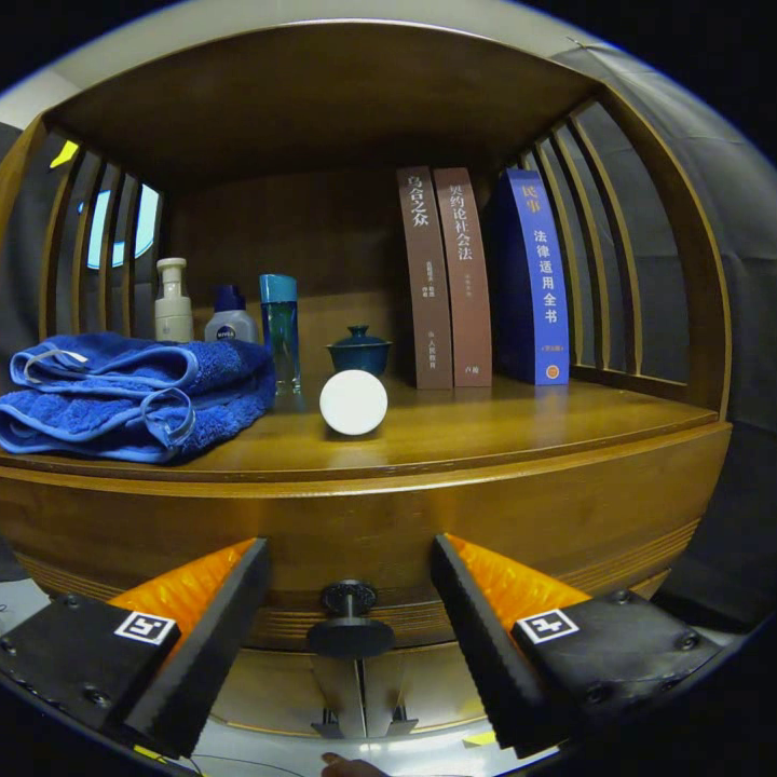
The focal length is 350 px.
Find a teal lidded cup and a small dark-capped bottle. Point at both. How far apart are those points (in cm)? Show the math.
Teal lidded cup: pixel (359, 351), depth ≈ 36.0 cm
Small dark-capped bottle: pixel (231, 317), depth ≈ 36.2 cm
Offset in the image plane ≈ 14.8 cm
Depth offset = 36.2 − 36.0 = 0.2 cm
Distance = √(offset in the image plane² + depth offset²) = √(14.8² + 0.2²) = 14.8 cm
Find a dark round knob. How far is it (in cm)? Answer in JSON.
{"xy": [346, 627], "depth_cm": 9.7}
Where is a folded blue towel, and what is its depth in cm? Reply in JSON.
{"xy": [134, 395], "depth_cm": 15.6}
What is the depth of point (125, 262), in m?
0.34
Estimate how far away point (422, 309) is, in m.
0.32
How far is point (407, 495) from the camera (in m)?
0.13
